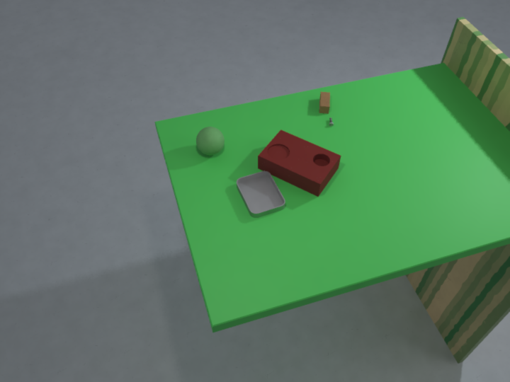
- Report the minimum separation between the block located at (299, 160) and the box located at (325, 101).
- about 148mm
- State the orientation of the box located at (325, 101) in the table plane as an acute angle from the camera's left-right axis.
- about 84 degrees
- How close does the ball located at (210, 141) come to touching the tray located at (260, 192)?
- about 90mm
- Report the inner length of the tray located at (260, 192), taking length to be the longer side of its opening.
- about 104mm
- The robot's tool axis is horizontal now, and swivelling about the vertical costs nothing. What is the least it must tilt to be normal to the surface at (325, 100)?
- about 90 degrees
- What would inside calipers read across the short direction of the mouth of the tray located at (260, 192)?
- about 77mm
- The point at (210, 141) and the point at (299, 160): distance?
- about 208mm
